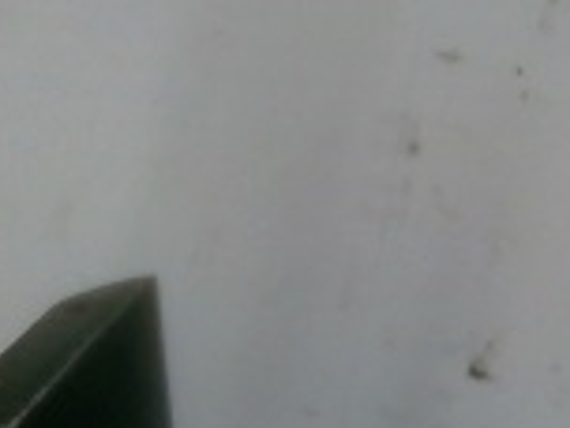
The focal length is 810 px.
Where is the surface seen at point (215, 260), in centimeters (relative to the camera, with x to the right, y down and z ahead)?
(-2.3, 1.6, 28.0)

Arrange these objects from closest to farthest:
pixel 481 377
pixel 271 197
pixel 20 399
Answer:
pixel 20 399 < pixel 481 377 < pixel 271 197

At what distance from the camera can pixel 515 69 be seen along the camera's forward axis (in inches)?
10.26

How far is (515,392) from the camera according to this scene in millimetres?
250

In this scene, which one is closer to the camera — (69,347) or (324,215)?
(69,347)

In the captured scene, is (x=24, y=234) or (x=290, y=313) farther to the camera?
(x=24, y=234)

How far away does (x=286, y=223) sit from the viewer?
0.275 metres

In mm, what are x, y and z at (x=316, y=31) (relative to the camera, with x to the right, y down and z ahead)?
(12, -60, 279)

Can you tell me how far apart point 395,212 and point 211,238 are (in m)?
0.063

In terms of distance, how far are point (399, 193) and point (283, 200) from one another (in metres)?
0.039

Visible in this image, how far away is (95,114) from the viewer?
29.6cm

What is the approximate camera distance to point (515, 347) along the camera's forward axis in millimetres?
252

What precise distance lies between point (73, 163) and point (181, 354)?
3.05 inches

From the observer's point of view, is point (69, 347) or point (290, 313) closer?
point (69, 347)

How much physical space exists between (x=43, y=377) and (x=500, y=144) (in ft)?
0.677

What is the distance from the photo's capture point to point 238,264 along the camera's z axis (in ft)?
0.912

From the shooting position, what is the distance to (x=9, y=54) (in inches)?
12.08

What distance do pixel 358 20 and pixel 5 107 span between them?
12.9 cm

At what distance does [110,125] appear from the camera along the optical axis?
0.966 ft

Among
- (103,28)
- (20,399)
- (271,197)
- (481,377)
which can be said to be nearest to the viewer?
(20,399)

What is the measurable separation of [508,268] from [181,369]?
0.115 meters

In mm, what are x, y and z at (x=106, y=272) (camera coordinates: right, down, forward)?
(-61, 21, 290)

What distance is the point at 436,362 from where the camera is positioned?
0.845 ft
